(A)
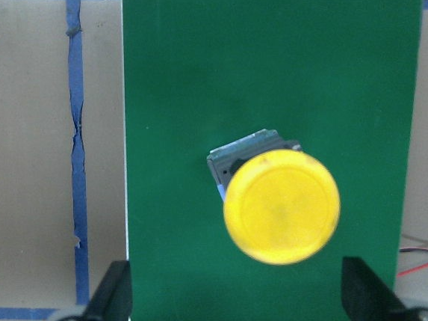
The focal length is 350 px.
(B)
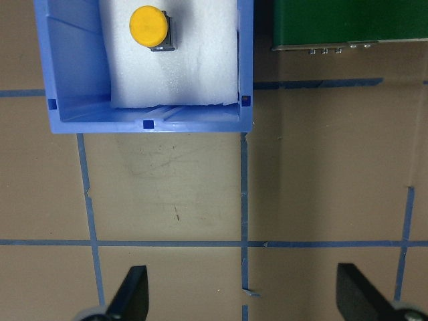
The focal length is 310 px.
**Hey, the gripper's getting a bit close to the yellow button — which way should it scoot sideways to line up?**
Left

